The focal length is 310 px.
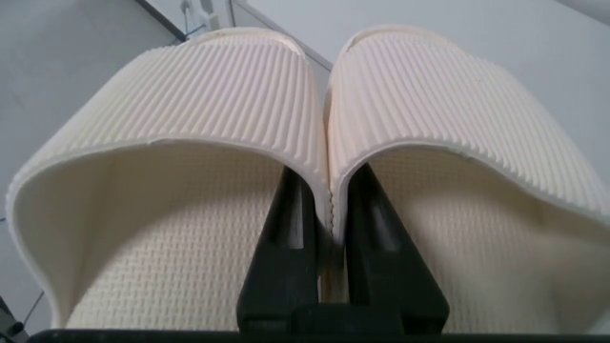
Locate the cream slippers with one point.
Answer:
(219, 105)

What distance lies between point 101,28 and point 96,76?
1.082 feet

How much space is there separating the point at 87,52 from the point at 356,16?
1601 mm

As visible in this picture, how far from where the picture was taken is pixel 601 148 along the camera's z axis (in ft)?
0.974

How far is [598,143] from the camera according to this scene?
0.299m

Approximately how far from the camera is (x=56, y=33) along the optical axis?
1.543m

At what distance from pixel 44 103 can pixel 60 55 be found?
277 mm

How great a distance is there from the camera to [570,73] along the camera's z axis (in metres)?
0.346

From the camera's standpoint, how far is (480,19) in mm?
384

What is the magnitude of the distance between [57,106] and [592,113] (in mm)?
1721

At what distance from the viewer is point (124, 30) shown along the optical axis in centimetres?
155.7

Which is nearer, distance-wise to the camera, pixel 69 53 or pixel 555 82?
pixel 555 82

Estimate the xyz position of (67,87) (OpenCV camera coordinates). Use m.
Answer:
(-1.053, -0.368, 1.392)

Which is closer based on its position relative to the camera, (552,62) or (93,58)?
(552,62)

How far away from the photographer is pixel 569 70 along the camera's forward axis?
349mm

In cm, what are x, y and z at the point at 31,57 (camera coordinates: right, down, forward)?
(-128.3, -53.0, 147.9)

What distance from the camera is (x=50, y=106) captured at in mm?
1352
